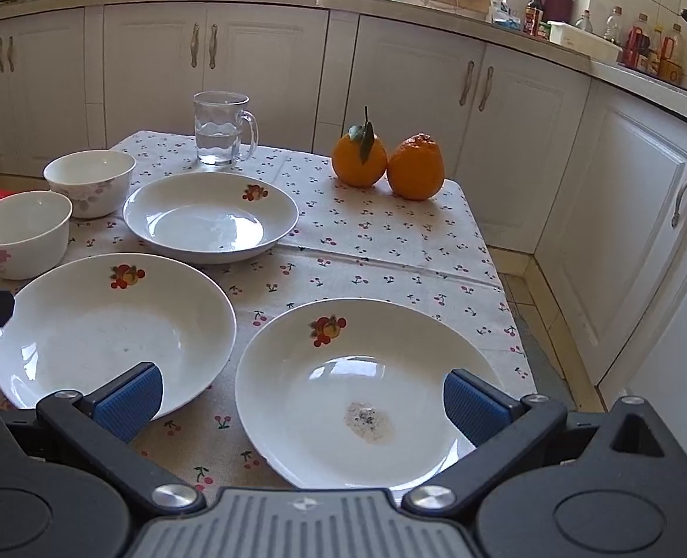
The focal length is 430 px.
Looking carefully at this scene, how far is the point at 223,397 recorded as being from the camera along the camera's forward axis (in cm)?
28.2

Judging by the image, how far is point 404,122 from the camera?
1.28 meters

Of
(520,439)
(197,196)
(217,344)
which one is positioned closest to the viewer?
(520,439)

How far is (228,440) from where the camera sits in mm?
254

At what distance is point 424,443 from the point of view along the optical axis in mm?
272

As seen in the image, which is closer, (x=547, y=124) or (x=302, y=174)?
(x=302, y=174)

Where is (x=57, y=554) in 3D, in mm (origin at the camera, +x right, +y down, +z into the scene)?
(-34, 35, 37)

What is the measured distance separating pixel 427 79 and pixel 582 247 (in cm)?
68.1

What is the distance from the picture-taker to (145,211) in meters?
0.43

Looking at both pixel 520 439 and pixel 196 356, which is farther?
pixel 196 356

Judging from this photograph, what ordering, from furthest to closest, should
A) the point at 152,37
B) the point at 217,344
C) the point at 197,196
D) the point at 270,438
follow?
1. the point at 152,37
2. the point at 197,196
3. the point at 217,344
4. the point at 270,438

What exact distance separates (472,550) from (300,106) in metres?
1.35

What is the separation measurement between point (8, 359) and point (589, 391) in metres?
1.20

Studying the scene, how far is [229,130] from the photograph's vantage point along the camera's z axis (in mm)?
567

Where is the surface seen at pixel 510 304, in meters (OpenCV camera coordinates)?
(0.564, 0.088, 1.399)

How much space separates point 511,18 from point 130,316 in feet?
5.52

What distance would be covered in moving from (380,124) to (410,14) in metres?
0.36

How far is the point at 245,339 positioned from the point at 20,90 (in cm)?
162.3

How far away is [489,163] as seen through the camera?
4.359ft

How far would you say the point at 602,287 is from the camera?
1.03 m

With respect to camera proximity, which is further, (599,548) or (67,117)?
(67,117)

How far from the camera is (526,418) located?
8.0 cm

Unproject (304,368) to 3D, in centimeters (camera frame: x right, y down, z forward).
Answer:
(-2.8, 6.5, 31.5)
